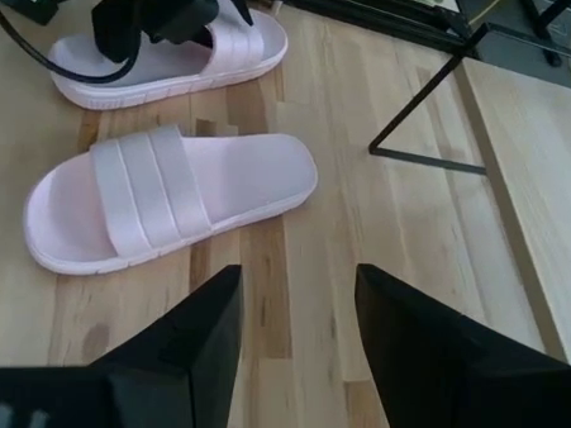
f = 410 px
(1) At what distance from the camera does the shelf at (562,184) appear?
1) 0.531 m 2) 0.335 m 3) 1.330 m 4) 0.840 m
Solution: 2
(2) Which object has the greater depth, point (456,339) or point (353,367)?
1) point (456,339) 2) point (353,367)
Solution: 2
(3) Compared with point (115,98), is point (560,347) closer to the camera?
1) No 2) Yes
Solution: 2
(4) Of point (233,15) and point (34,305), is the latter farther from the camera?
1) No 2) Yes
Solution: 1
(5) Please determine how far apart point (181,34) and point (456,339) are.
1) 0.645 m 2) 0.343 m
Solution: 2
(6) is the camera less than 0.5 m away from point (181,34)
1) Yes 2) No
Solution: 1
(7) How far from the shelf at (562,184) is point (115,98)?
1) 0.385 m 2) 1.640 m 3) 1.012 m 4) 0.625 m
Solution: 1
